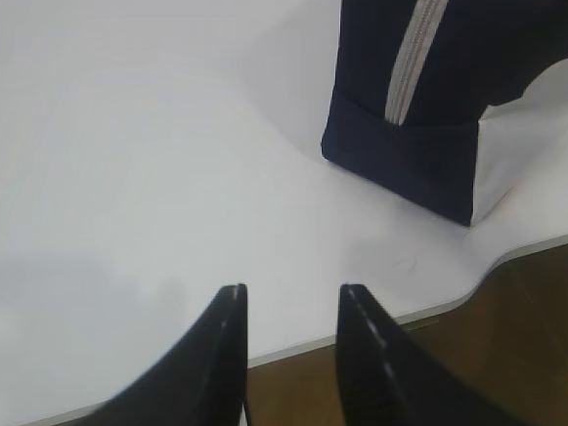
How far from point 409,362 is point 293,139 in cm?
37.4

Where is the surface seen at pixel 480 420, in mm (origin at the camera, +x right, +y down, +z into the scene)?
(26, 28, 66)

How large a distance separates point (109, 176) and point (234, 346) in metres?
0.39

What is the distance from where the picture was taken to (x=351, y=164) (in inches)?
15.46

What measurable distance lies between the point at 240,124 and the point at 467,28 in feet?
0.85

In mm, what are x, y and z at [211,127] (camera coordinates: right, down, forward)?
(-71, -84, 469)

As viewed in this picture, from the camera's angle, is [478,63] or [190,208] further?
[190,208]

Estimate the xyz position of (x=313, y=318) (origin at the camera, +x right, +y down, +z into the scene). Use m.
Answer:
(0.021, 0.075, 0.348)

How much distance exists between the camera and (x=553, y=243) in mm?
367

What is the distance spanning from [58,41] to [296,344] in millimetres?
482

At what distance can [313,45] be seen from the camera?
20.56 inches

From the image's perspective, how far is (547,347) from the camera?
3.404ft

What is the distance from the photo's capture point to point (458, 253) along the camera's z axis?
1.182 ft

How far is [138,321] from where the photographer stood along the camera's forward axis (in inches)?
14.29

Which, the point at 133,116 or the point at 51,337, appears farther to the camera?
the point at 133,116

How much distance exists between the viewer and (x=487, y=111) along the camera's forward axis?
0.29 meters

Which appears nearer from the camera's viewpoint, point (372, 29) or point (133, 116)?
point (372, 29)

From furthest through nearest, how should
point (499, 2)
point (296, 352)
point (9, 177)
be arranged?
point (9, 177) → point (296, 352) → point (499, 2)

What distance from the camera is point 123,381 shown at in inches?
13.39

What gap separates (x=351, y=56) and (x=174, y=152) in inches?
8.63

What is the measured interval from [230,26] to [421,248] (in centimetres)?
35.6

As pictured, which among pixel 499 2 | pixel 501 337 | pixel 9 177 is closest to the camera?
pixel 499 2

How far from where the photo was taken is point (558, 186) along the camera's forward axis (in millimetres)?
383
